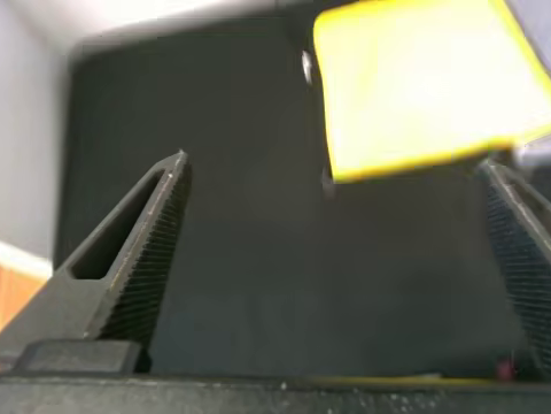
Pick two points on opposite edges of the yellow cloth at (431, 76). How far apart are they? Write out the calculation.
Actual size ≈ 30.2 cm
Edge pixels: (324, 97), (535, 56)
Size in pixels = √((535 − 324)² + (97 − 56)²) = 215 px
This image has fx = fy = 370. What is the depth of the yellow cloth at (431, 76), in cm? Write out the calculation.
Distance from the camera = focal length × actual size ÷ size in pixels = 370 × 30.2 ÷ 215 = 52.0 cm
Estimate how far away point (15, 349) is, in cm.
6.4
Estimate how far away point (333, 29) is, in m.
0.592
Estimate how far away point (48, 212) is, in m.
0.494
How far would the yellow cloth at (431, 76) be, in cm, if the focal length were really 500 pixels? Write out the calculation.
Distance from the camera = focal length × actual size ÷ size in pixels = 500 × 30.2 ÷ 215 = 70.2 cm
